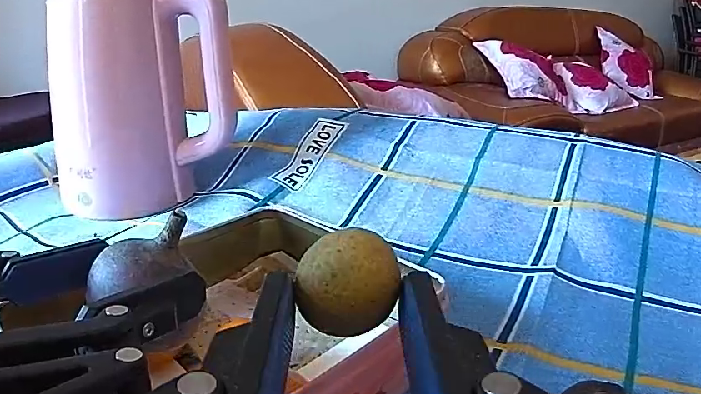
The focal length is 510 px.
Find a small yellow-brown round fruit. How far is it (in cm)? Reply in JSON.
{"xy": [347, 277], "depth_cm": 11.5}
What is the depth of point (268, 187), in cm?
45.8
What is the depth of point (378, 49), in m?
2.62
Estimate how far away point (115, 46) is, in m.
0.40
